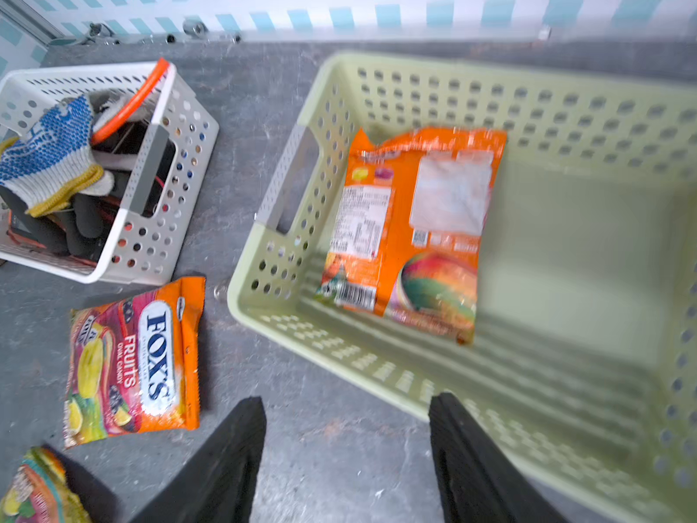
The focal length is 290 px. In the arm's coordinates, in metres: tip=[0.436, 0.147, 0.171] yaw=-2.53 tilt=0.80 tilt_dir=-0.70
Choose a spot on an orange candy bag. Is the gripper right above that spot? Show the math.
Orange candy bag: at (415, 236)
Spot straight below the gripper: (383, 390)
Gap right in the picture ≈ 0.021 m
Gap up in the picture ≈ 0.104 m
Picture right, in the arm's axes = (cos(yaw), sin(yaw)) = (cos(-2.53), sin(-2.53)) = (-0.819, -0.574)
Picture up, in the arm's axes = (-sin(yaw), cos(yaw)) = (0.574, -0.819)
Move = gap right × picture right + gap up × picture up = 0.021 × (-0.819, -0.574) + 0.104 × (0.574, -0.819) = (0.042, -0.097) m
Target = tip + move = (0.436, 0.147) + (0.042, -0.097) = (0.478, 0.050) m
Length of the move = √(0.042² + (-0.097)²) = 0.106 m
Lined up (within 0.02 m)? 0.106 ≥ 0.02, so no
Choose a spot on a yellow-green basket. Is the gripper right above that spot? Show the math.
Yellow-green basket: at (524, 99)
Spot straight below the gripper: (383, 390)
Gap right in the picture ≈ 0.104 m
Gap up in the picture ≈ 0.179 m
Picture right, in the arm's axes = (cos(yaw), sin(yaw)) = (cos(-2.53), sin(-2.53)) = (-0.819, -0.574)
Picture up, in the arm's axes = (-sin(yaw), cos(yaw)) = (0.574, -0.819)
Move = gap right × picture right + gap up × picture up = 0.104 × (-0.819, -0.574) + 0.179 × (0.574, -0.819) = (0.018, -0.206) m
Target = tip + move = (0.436, 0.147) + (0.018, -0.206) = (0.454, -0.059) m
Length of the move = √(0.018² + (-0.206)²) = 0.207 m
Lined up (within 0.02 m)? 0.207 ≥ 0.02, so no
